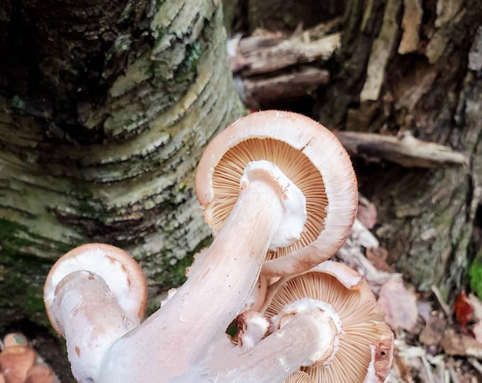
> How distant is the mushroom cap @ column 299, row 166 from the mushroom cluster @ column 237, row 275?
That's roughly 5.5 cm.
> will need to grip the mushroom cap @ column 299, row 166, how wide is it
7.0 cm
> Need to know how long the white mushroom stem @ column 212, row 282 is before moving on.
Somewhere around 10.4 cm.
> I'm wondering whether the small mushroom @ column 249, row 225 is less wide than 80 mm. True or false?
True
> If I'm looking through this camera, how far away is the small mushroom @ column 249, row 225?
Roughly 30.2 cm.
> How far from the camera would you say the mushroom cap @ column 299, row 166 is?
Roughly 30.8 cm.
